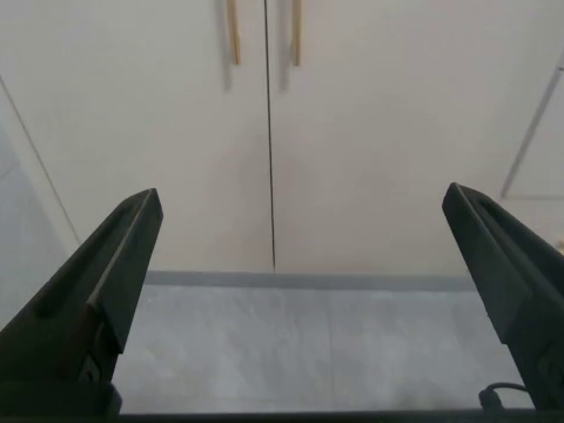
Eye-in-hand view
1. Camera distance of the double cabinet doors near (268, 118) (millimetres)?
583 millimetres
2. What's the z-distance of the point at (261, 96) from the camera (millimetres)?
561 millimetres
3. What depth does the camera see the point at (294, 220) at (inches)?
28.1 inches
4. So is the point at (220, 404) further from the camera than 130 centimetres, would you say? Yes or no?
no
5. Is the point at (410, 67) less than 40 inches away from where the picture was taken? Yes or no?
yes
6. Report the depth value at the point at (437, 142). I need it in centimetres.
60.1 centimetres
